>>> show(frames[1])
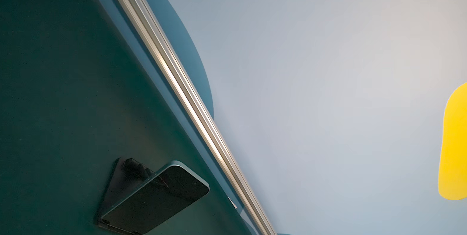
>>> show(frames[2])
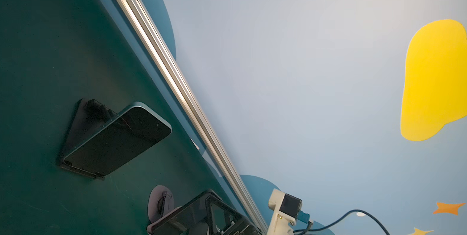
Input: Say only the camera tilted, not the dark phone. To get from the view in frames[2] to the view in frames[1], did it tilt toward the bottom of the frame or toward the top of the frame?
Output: toward the top of the frame
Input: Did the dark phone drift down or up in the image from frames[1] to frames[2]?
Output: up
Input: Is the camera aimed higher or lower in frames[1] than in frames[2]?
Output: higher
